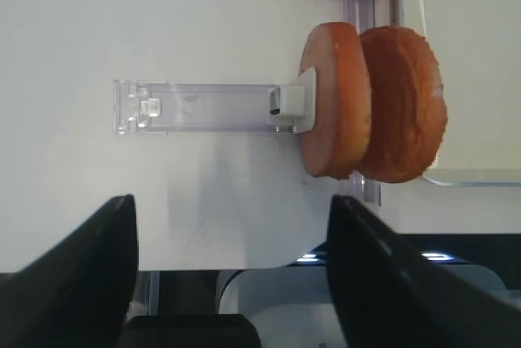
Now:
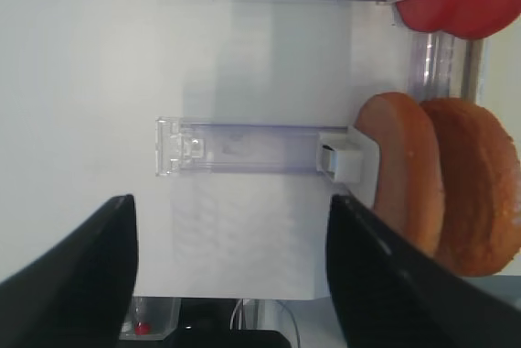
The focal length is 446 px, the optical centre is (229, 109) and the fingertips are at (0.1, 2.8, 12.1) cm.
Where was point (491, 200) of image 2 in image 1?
[412, 82]
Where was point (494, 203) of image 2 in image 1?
[414, 84]
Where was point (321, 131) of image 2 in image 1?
[270, 87]
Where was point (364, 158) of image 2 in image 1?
[305, 91]
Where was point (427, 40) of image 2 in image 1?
[355, 7]
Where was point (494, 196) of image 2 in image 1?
[414, 78]
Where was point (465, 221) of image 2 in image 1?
[397, 118]
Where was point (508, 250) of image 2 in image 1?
[435, 127]
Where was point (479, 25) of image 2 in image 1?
out of view
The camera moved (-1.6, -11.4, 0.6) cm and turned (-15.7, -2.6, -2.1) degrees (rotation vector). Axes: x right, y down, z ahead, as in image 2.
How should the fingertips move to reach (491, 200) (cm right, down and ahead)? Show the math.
Same point in image 1: (412, 82)
Lens distortion: small
With the camera's turn undone = (412, 82) rotated by (15.7, 2.6, 2.1) degrees = (450, -40)
Parallax in y = -40 - 200 = -240 px
Pixels from centre = -40 - 109 = -149 px
Depth = (focal length * move down - pixels from centre * move ahead) / parallax = (446 * (-11.4) - (-149) * 0.6) / (-240) = (-5084.4 - (-89.4)) / (-240) = -4995 / (-240) = 20.8 cm
Right of the camera = (x - centre x) * depth / focal length = (491 - 229) * 20.8 / 446 = 12.2 cm
Down from the camera = (y - centre y) * depth / focal length = (200 - 109) * 20.8 / 446 = 4.2 cm
Offset = (right, down, depth) - fingertips = (12.2, 4.2, 20.8) - (0.1, 2.8, 12.1) = (12.1, 1.4, 8.7) cm
If I closed now, would that point be between the fingertips? no
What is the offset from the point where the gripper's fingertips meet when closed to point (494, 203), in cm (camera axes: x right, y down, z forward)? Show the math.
Same point in image 1: (414, 84)
Lens distortion: small
With the camera's turn undone = (414, 84) rotated by (15.7, 2.6, 2.1) degrees = (452, -38)
Parallax in y = -38 - 203 = -241 px
Pixels from centre = -38 - 109 = -147 px
Depth = (focal length * move down - pixels from centre * move ahead) / parallax = (446 * (-11.4) - (-147) * 0.6) / (-241) = (-5084.4 - (-88.2)) / (-241) = -4996.2 / (-241) = 20.7 cm
Right of the camera: about 12.1 cm
Down from the camera: about 4.3 cm
Offset = (right, down, depth) - fingertips = (12.1, 4.3, 20.7) - (0.1, 2.8, 12.1) = (12.0, 1.5, 8.6) cm
If I closed now, would that point be between the fingertips? no
